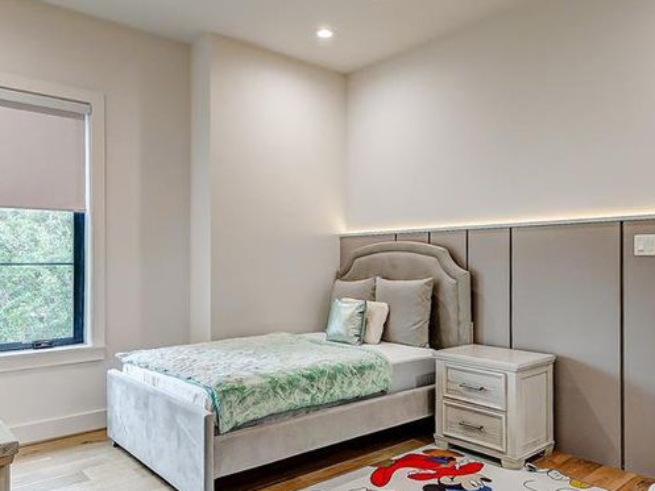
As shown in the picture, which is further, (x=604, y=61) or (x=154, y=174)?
(x=154, y=174)

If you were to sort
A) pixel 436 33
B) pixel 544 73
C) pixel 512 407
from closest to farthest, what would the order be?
pixel 512 407, pixel 544 73, pixel 436 33

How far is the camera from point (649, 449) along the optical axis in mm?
2882

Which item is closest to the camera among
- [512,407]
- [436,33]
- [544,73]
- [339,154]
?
[512,407]

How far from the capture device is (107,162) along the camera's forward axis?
4062 mm

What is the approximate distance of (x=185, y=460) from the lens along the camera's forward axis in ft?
8.80

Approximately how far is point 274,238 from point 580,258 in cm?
248

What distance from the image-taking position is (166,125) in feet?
14.4

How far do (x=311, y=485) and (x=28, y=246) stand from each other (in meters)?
2.60

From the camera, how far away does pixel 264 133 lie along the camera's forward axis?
4589 millimetres

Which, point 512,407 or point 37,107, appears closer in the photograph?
point 512,407

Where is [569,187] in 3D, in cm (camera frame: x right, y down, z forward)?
(162, -38, 342)

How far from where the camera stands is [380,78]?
4.82m

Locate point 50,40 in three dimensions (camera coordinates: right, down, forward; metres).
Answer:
(-1.94, -1.44, 3.86)

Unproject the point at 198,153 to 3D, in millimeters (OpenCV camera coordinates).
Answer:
(-1052, -754, 4412)

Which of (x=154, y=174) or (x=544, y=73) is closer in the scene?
(x=544, y=73)

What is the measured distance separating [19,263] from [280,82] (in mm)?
2524

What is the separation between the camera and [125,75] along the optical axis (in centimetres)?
419

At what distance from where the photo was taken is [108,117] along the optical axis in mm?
4091

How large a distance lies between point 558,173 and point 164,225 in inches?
119

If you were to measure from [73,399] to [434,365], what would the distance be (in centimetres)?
261

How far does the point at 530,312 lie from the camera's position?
346cm

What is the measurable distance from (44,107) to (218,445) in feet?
8.85
